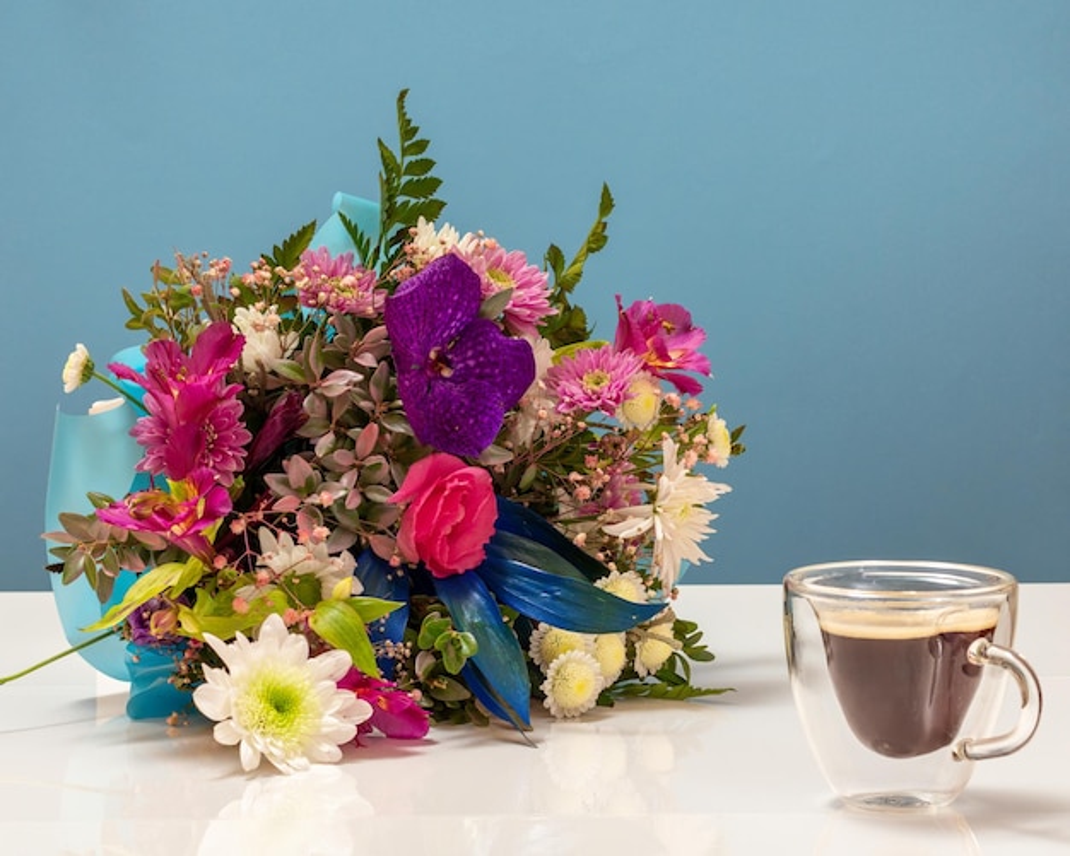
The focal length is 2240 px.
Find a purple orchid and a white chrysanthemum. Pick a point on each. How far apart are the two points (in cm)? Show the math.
Purple orchid: at (453, 359), depth ≈ 98.0 cm
White chrysanthemum: at (279, 699), depth ≈ 90.7 cm
Difference across the image ≈ 15.6 cm
Depth difference = 98.0 - 90.7 = 7.3 cm
Total distance = sqrt(difference across the image^2 + depth difference^2) = sqrt(15.6^2 + 7.3^2) = 17.2 cm
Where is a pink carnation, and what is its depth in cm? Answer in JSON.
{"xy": [446, 515], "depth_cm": 96.4}
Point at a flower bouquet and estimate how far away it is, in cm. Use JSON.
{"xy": [395, 482], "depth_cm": 98.4}
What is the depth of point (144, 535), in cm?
93.7
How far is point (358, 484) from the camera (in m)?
0.975
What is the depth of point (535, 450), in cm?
103.8
